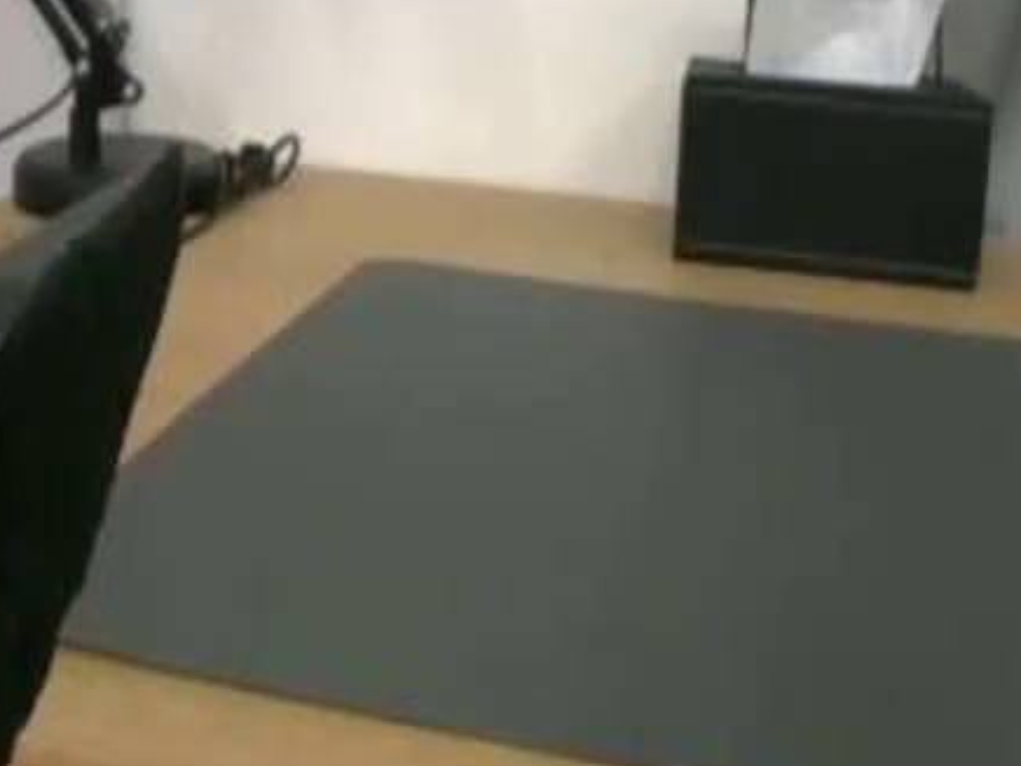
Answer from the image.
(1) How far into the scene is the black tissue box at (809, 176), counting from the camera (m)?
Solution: about 0.726 metres
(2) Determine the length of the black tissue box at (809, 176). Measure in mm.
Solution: about 189 millimetres
